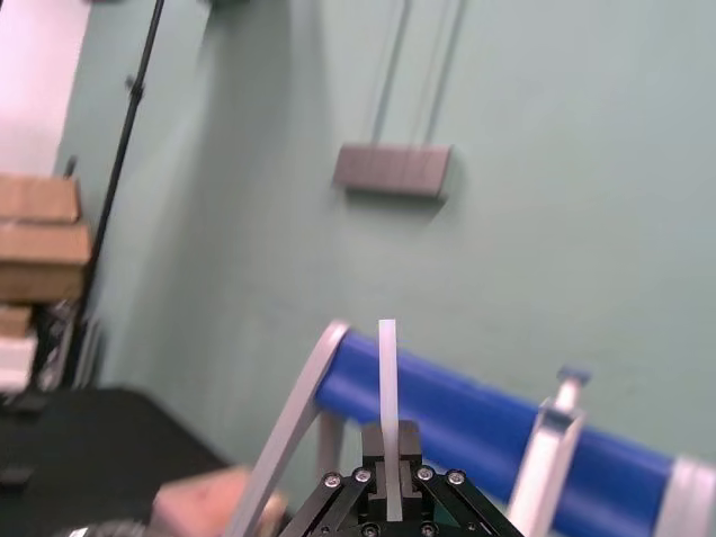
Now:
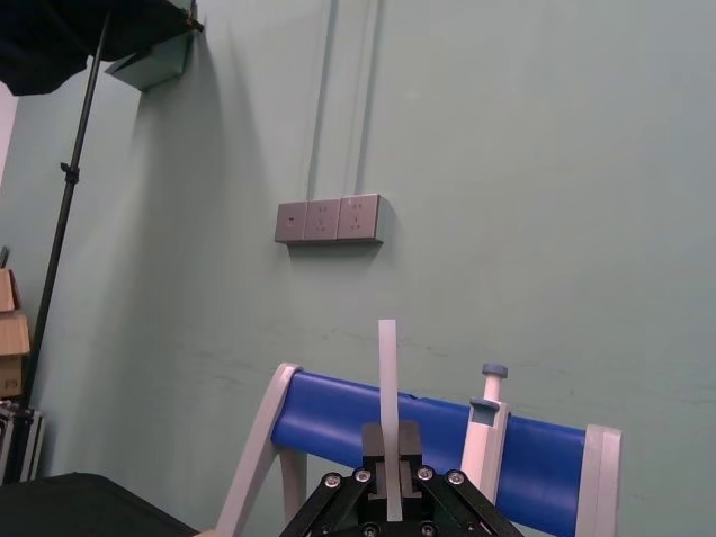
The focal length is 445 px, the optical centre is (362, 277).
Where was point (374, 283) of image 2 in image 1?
[431, 242]
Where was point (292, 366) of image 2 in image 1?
[341, 329]
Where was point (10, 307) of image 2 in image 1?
[73, 217]
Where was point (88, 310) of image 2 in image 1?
[144, 228]
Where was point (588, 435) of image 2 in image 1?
[675, 470]
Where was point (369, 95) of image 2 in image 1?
[455, 33]
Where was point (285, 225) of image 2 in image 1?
[345, 169]
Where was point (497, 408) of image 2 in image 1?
[571, 420]
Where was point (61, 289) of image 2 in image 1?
[120, 205]
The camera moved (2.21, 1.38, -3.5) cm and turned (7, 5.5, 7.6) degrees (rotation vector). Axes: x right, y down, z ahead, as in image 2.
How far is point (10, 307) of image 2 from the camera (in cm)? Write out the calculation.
In image 1: (73, 217)
Lens distortion: small
Corrected for the turn = (73, 217) rotated by (-7, -5.5, -7.6) degrees = (7, 313)
Parallax in y = 313 - 307 = 6 px, too small to triangulate
Depth ≈ 159.2 cm
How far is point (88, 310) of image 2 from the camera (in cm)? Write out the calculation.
In image 1: (144, 228)
Lens distortion: small
Corrected for the turn = (144, 228) rotated by (-7, -5.5, -7.6) degrees = (88, 315)
Parallax in y = 315 - 310 = 5 px, too small to triangulate
Depth ≈ 151.3 cm
